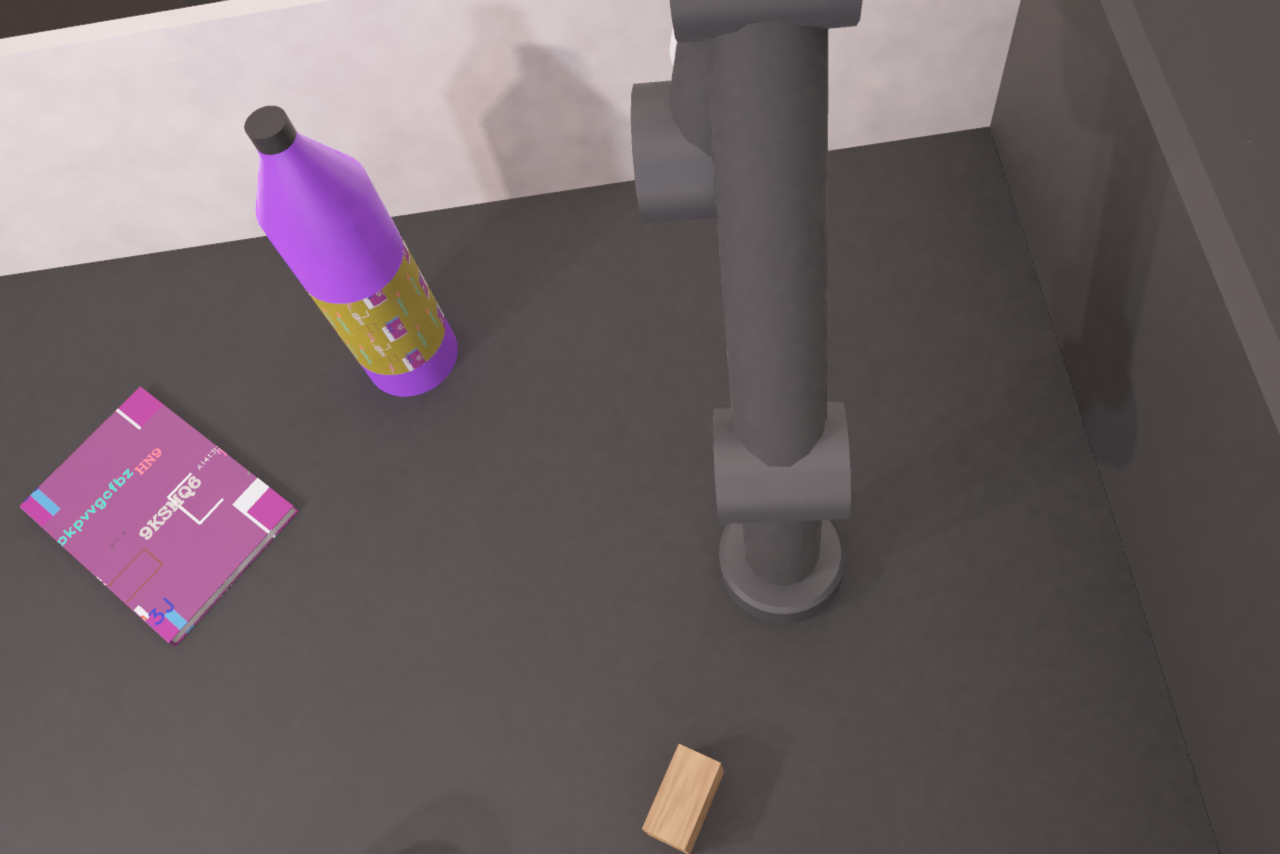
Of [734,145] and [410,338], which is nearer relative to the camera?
[734,145]

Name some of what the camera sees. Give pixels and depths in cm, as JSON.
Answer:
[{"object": "block", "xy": [683, 799], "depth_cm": 72.9}, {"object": "book", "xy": [158, 514], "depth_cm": 92.2}]

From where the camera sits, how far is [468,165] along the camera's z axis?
1002 millimetres

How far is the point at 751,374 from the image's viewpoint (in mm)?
587

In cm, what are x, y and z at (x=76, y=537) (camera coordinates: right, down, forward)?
(-50.1, 9.8, 92.2)

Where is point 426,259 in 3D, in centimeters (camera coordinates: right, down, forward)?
(-21.2, -16.6, 102.9)

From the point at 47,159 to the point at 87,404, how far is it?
0.753 ft

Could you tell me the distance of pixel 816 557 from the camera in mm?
785

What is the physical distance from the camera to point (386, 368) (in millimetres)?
913

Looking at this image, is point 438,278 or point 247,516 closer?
point 247,516

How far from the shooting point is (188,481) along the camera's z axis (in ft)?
3.06

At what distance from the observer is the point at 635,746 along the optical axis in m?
0.79

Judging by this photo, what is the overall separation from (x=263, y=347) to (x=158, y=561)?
227 mm

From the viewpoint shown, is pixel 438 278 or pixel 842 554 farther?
pixel 438 278

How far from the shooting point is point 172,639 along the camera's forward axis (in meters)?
0.87

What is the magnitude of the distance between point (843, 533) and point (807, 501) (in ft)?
0.74

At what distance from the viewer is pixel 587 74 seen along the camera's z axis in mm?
913

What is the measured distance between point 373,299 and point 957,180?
55.7cm
